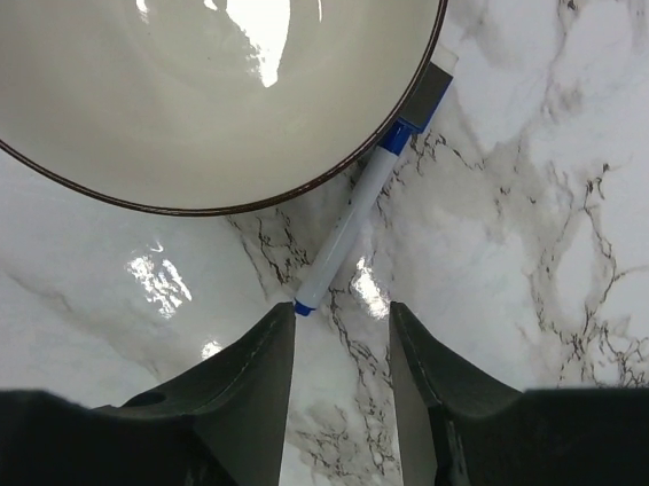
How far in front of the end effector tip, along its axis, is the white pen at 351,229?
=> About 3.8 centimetres, forward only.
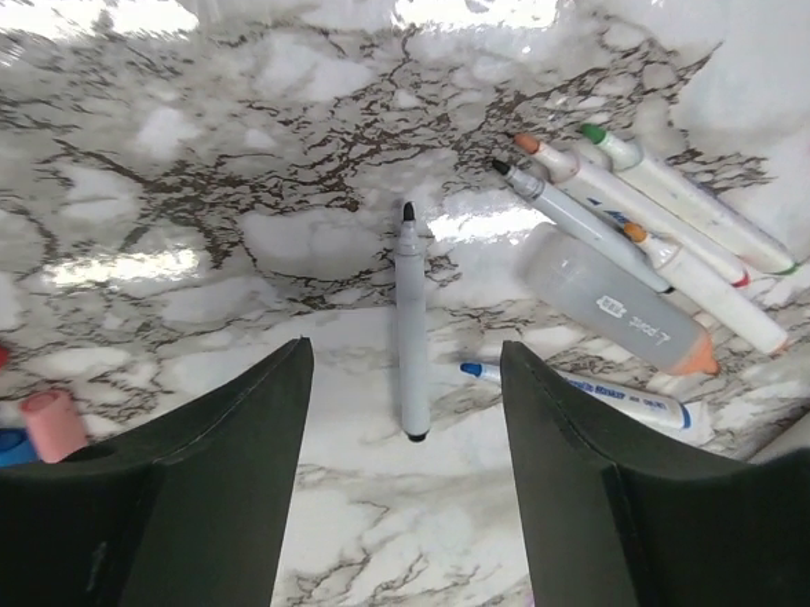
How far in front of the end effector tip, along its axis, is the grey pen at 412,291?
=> About 2.9 centimetres, forward only.
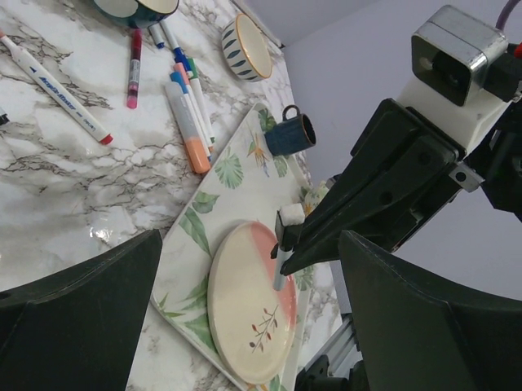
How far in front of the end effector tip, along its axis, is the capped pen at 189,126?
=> About 24.4 centimetres, forward only.
